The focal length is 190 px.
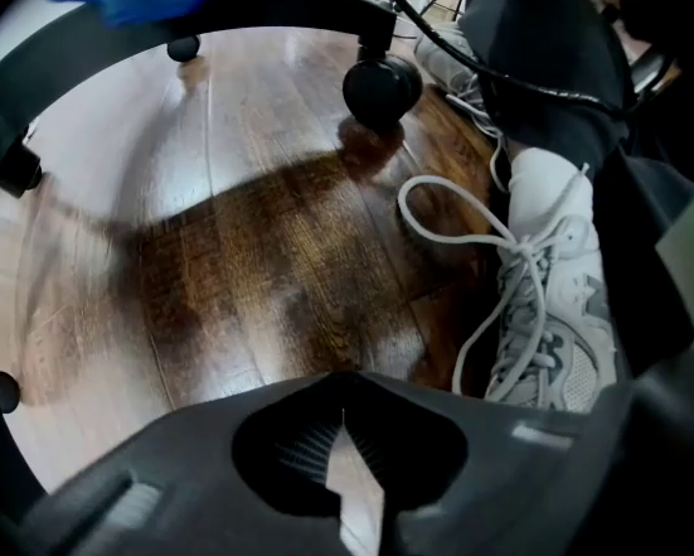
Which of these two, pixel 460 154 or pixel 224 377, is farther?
pixel 460 154

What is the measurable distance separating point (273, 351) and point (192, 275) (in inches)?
2.83

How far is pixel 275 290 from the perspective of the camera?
108 mm

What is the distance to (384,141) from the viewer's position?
150mm

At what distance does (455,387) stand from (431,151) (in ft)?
0.660

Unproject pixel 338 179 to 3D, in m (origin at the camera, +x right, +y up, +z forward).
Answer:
(-0.006, 0.073, 0.132)

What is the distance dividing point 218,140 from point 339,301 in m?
0.171

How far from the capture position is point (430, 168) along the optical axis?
0.152m

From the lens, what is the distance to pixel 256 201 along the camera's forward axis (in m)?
0.118

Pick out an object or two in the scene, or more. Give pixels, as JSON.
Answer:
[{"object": "white laced shoe", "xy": [547, 293]}]

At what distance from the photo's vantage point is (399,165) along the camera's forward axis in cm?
14.6

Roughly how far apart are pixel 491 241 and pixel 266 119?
0.206 metres

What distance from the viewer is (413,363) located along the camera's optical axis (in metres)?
0.113

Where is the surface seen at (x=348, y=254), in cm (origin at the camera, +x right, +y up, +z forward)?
(0.1, 1.5, 12.1)

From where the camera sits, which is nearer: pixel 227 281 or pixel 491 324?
pixel 227 281

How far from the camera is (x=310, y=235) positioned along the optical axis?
11.9cm

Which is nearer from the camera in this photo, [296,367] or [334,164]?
[296,367]

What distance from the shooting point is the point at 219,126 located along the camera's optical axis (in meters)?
0.127
